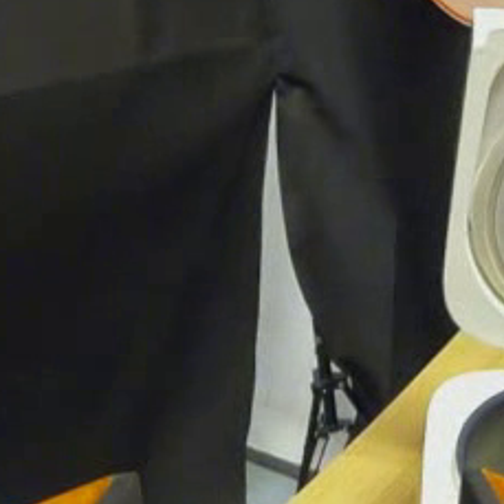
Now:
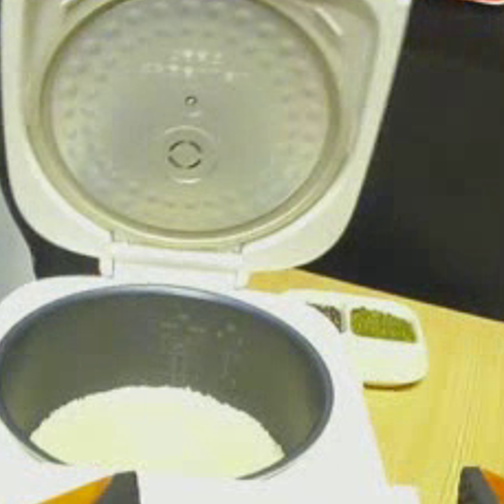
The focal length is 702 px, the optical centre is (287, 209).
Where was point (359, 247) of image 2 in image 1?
out of view
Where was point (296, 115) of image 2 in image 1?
out of view
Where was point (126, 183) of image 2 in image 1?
out of view
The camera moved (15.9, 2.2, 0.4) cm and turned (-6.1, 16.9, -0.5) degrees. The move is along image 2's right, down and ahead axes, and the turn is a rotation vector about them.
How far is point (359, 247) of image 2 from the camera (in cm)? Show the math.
Same point in image 1: out of view, so can't triangulate
Depth by eye: about 88.3 cm
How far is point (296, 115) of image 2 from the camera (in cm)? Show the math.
Same point in image 1: out of view, so can't triangulate
Depth by eye: about 44.9 cm
